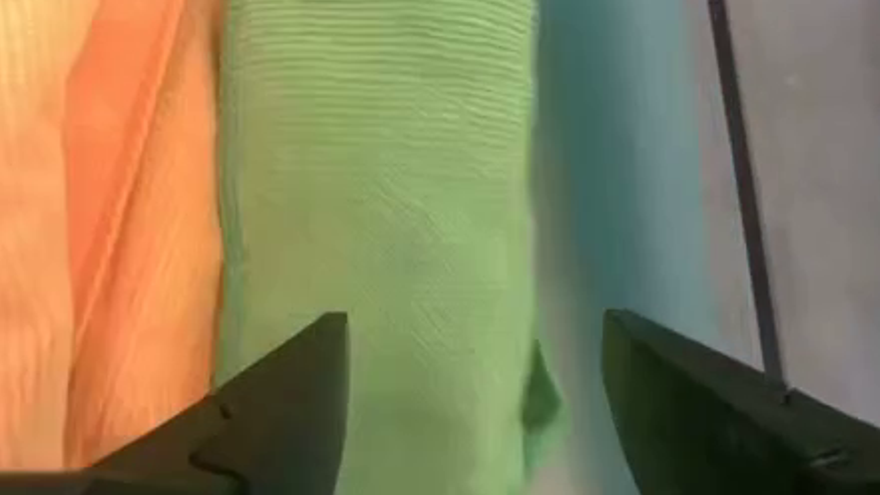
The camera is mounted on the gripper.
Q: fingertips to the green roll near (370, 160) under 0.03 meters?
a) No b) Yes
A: a
